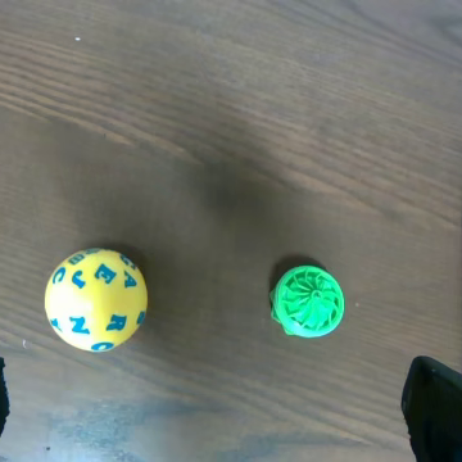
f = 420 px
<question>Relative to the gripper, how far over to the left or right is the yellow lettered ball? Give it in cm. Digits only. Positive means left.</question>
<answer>6.1</answer>
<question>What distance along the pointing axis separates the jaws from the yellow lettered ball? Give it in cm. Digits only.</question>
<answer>13.7</answer>
